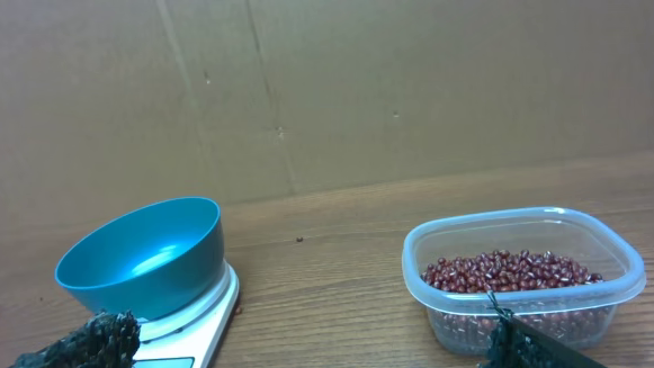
Looking at the image, the blue bowl at (158, 274) is positioned relative to the white scale at (180, 338) in this vertical direction: up.
To be horizontally centred in the photo, the white scale at (180, 338) would need to move right.
As viewed by the camera, the blue bowl at (158, 274) sits, relative to the gripper fingers, on the left.
